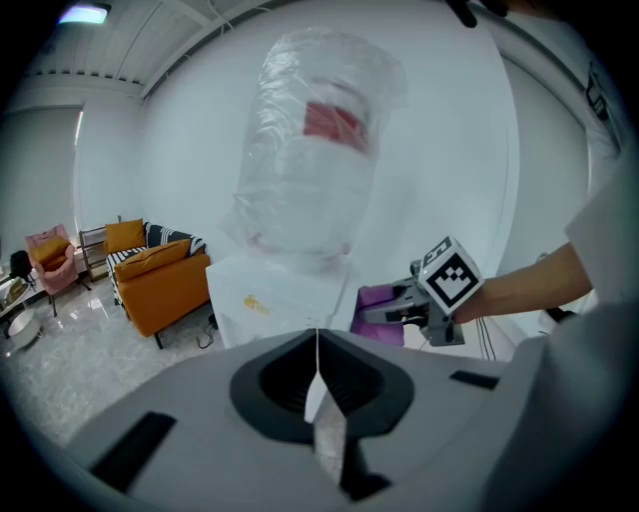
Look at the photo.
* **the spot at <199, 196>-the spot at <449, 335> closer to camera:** The spot at <449, 335>
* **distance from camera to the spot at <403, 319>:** 202 millimetres
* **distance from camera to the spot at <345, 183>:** 235 millimetres
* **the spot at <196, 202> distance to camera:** 934 millimetres
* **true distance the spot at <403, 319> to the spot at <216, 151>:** 1245 millimetres
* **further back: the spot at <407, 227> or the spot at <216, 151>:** The spot at <216, 151>
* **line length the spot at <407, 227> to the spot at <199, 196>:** 1355 millimetres
